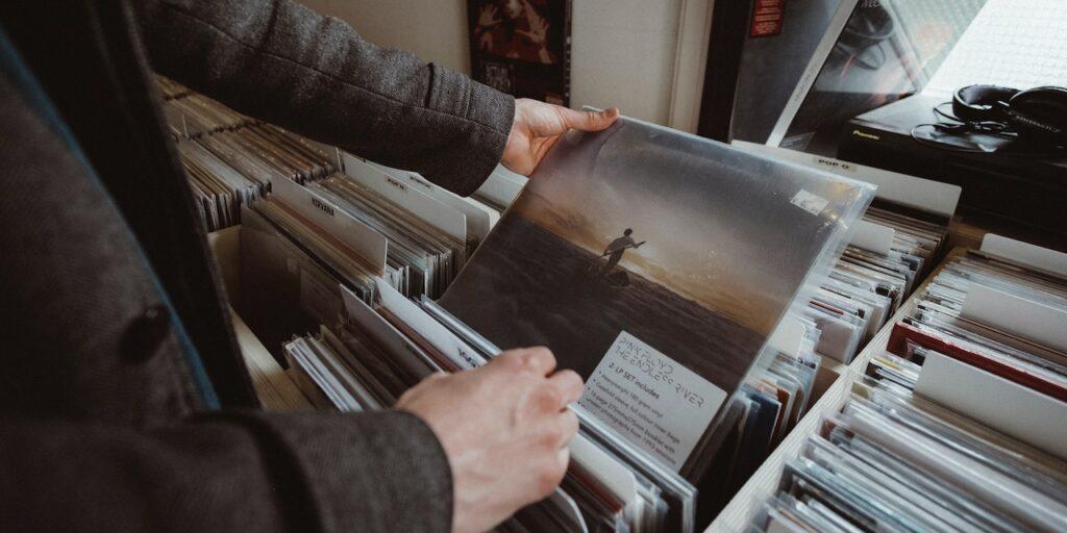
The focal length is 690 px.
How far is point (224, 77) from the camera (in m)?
0.700
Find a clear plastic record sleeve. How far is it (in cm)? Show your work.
Location: (658, 272)
Edge pixels: (465, 323), (869, 202)
Apparent span = sqrt((869 - 465)^2 + (323 - 202)^2) = 422 px
Physical span: about 43.0 cm
Depth = focal length * physical span / apparent span = 690 * 43.0 / 422 = 70.3 cm
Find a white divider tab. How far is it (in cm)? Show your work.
Location: (876, 177)
Edge pixels: (734, 141), (958, 203)
Apparent span = sqrt((958 - 734)^2 + (203 - 141)^2) = 232 px
Physical span: about 30.1 cm
Depth = focal length * physical span / apparent span = 690 * 30.1 / 232 = 89.5 cm
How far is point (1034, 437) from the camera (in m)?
0.598
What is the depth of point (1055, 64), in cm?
92.5
